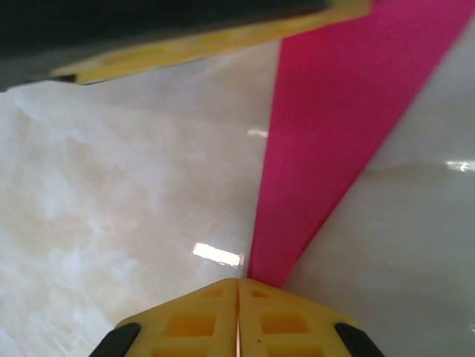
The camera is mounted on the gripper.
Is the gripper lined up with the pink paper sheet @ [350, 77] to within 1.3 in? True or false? False.
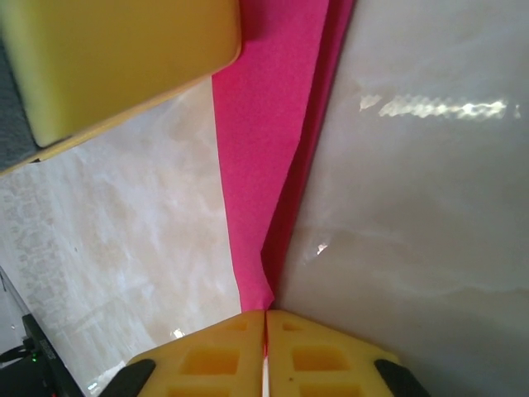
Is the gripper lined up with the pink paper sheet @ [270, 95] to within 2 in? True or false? False.
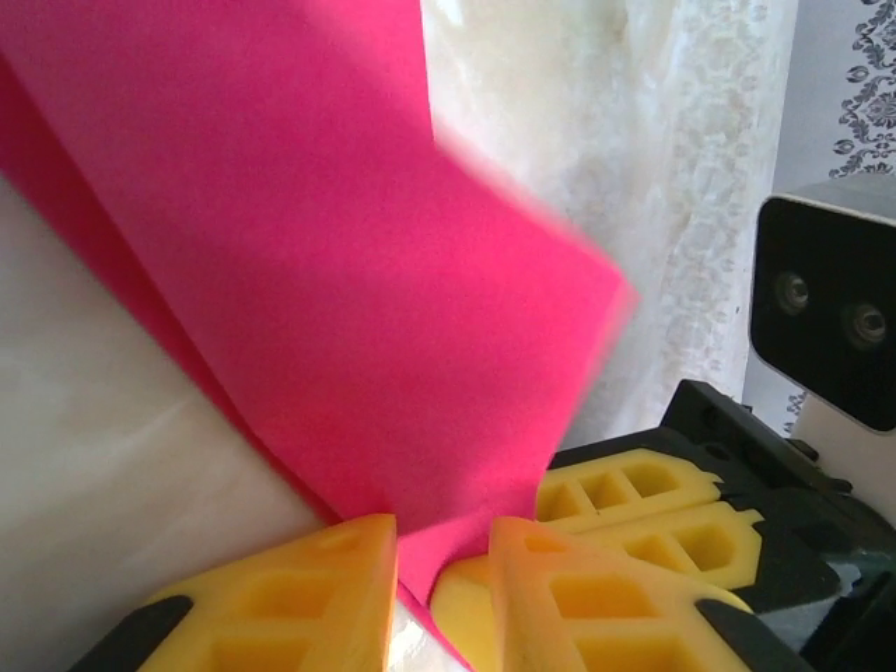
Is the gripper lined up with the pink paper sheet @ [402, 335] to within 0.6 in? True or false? False.
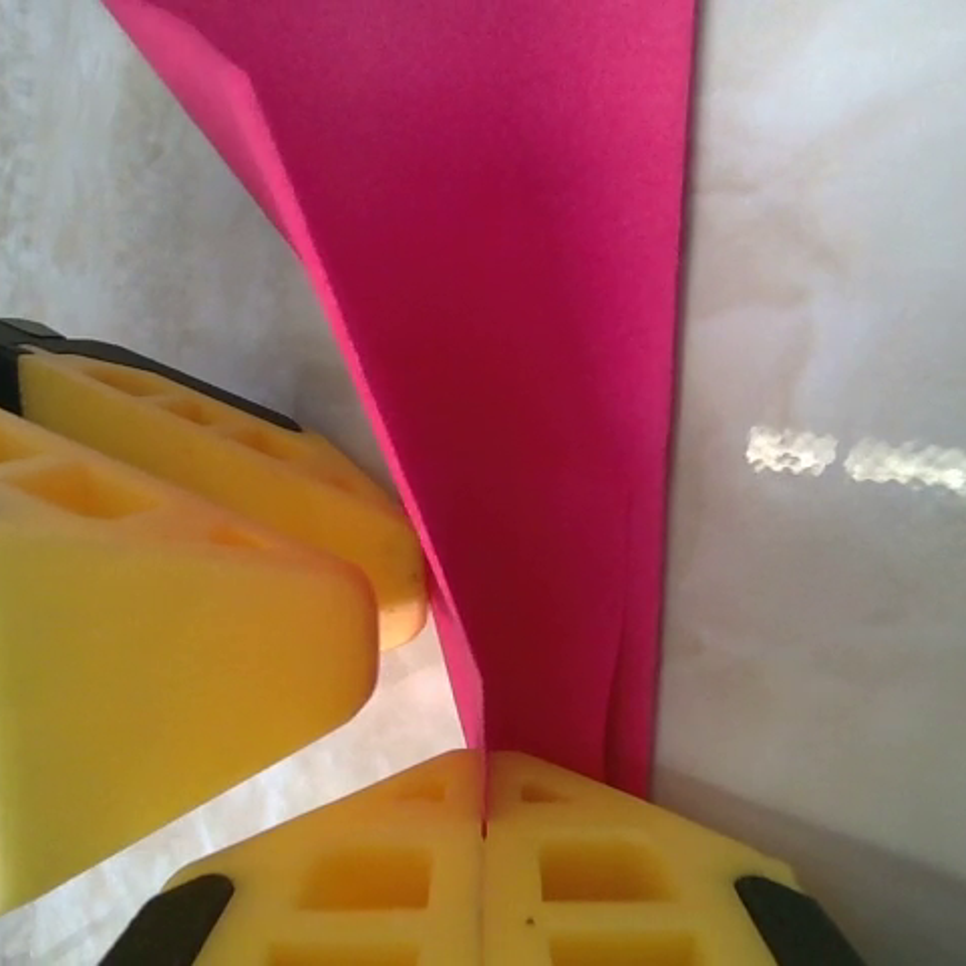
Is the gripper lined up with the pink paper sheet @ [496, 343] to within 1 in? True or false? False.
